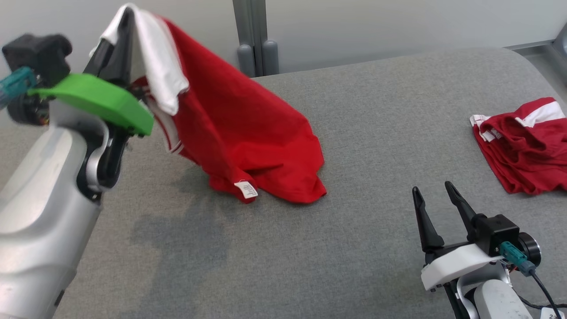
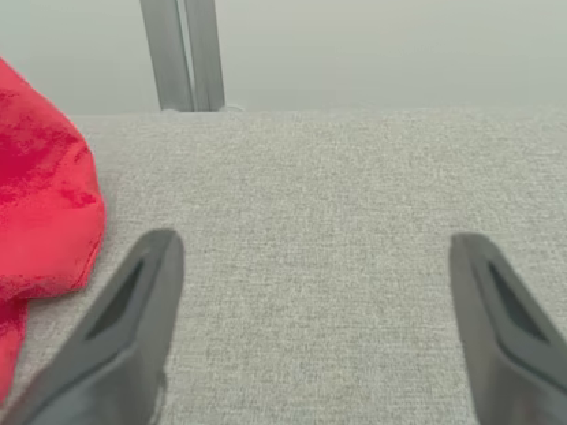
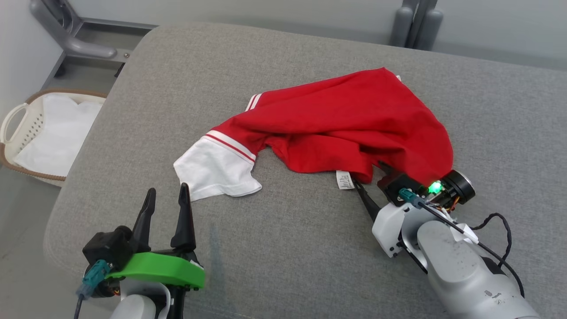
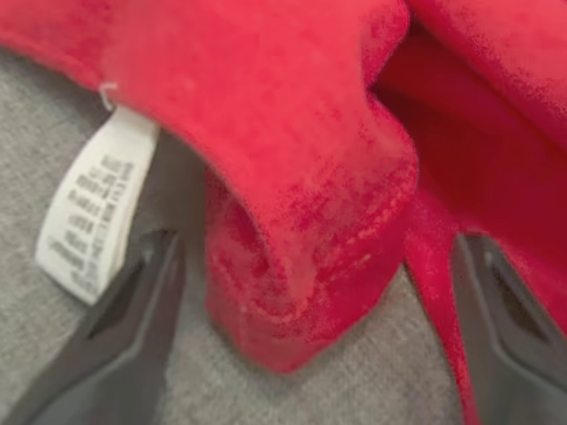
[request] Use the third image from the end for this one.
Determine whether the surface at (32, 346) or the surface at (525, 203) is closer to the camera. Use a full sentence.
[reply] Of the surface at (525, 203) and the surface at (32, 346), the one nearer the lens is the surface at (32, 346).
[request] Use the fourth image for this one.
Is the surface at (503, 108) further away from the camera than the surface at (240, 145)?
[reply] Yes.
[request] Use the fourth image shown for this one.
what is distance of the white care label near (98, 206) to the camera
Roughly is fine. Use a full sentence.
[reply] The picture puts the white care label near (98, 206) at a depth of 11 centimeters.
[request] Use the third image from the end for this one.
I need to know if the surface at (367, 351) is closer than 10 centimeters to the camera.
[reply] No.
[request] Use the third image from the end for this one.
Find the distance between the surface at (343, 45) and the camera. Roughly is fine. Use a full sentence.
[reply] The z-distance from the camera to the surface at (343, 45) is 72 centimeters.
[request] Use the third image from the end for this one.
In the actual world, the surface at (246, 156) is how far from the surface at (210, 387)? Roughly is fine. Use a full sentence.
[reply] The straight-line distance between the surface at (246, 156) and the surface at (210, 387) is 17 centimeters.
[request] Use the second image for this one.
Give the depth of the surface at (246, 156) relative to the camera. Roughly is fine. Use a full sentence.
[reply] The surface at (246, 156) appears at a camera distance of 39 centimeters.
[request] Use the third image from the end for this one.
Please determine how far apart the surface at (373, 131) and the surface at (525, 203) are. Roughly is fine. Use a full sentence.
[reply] The actual distance between the surface at (373, 131) and the surface at (525, 203) is close to 11 centimeters.
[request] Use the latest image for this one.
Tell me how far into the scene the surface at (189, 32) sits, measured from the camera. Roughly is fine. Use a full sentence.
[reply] The scene depth at the surface at (189, 32) is 10 centimeters.
